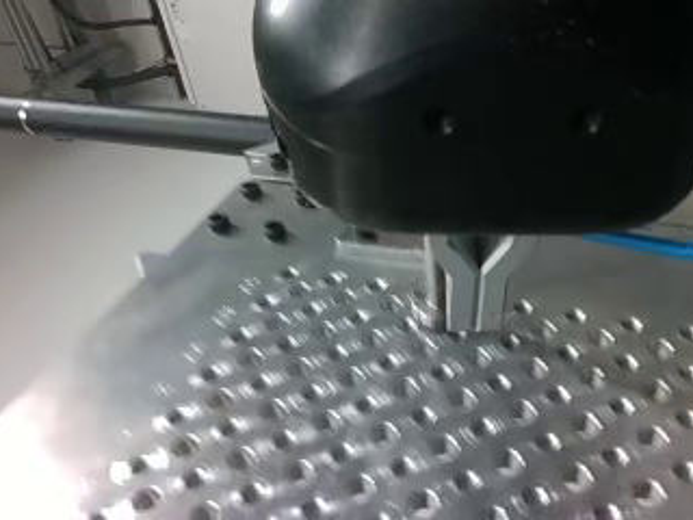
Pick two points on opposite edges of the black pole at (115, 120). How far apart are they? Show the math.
Real span: about 2.5 cm
Opposite edges: (114, 142), (117, 107)
Span in the image = sqrt((117 - 114)^2 + (142 - 107)^2) = 35 px
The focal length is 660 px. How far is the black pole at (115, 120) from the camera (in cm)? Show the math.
Depth = focal length * real span / span in the image = 660 * 2.5 / 35 = 47.1 cm
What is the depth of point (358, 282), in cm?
27.5
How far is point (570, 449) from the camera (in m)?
0.20
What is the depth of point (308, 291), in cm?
27.5
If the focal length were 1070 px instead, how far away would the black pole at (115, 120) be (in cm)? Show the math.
Depth = focal length * real span / span in the image = 1070 * 2.5 / 35 = 76.4 cm
